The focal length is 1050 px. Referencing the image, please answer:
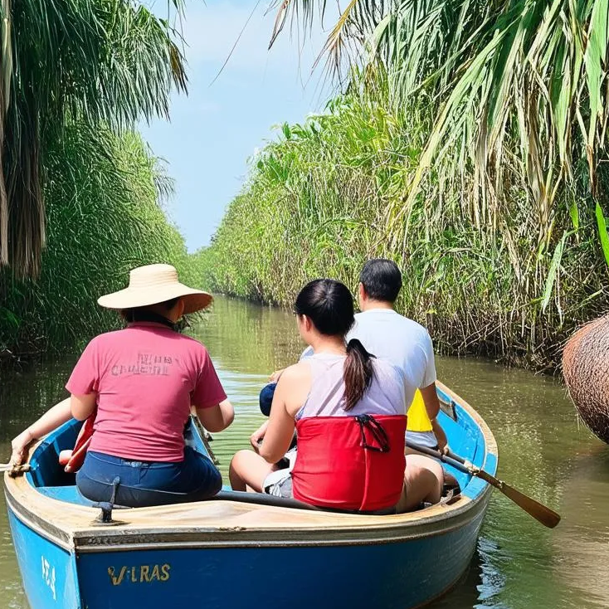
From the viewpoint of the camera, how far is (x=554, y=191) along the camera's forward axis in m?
6.36

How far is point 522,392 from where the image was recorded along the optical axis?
38.7ft

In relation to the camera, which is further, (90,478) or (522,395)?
(522,395)

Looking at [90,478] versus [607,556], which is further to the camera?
[607,556]

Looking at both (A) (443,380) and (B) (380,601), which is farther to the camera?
(A) (443,380)

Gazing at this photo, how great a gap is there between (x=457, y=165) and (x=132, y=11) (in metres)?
5.14

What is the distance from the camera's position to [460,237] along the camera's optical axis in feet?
43.7

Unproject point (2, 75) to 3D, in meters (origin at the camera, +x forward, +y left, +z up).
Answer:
(7.90, 2.30, 1.75)

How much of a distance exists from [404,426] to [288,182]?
2238 centimetres

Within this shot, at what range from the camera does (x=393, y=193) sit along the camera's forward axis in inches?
557

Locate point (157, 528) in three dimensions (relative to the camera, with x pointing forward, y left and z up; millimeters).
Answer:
(3404, 481, -730)

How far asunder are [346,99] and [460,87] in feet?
35.0

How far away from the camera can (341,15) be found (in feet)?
26.6

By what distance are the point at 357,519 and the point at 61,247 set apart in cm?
907

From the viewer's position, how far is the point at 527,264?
11113 mm

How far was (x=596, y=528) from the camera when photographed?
627 cm

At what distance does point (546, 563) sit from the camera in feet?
18.2

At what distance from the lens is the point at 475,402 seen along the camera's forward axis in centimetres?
1115

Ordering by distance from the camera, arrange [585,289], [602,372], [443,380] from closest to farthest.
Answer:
1. [602,372]
2. [585,289]
3. [443,380]

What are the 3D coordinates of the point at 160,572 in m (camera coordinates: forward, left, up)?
(3.43, 0.47, -0.88)

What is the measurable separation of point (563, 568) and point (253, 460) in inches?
71.2

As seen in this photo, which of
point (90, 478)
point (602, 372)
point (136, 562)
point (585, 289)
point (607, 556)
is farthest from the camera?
point (585, 289)

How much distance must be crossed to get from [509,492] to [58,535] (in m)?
2.73
